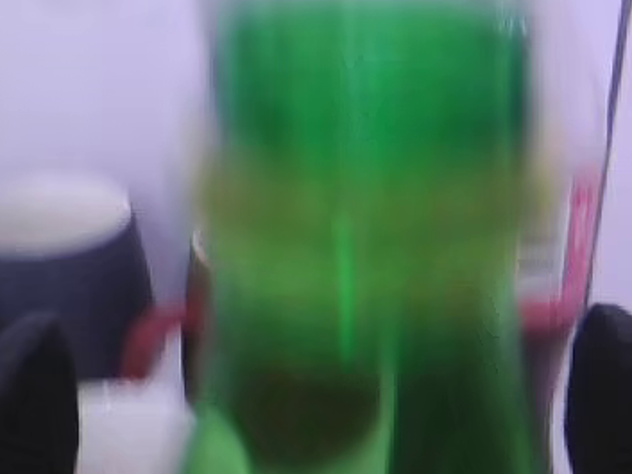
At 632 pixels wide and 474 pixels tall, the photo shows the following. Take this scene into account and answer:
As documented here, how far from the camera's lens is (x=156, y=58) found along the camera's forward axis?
0.487 meters

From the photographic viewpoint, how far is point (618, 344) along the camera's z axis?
0.346ft

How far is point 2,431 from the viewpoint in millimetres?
99

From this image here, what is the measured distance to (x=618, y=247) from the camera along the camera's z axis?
0.437 meters

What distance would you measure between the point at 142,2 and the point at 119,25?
0.069 feet

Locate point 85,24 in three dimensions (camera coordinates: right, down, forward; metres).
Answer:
(-0.130, -0.120, 0.493)

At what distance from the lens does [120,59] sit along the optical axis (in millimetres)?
496

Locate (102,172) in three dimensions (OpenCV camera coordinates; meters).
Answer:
(-0.129, -0.039, 0.533)

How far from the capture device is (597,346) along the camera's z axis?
0.359ft

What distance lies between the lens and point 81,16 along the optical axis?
0.492m

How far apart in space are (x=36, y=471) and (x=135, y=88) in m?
0.414

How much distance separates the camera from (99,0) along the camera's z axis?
0.483 metres

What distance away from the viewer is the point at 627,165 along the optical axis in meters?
0.419

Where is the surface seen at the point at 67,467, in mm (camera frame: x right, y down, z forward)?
(-33, 31, 120)
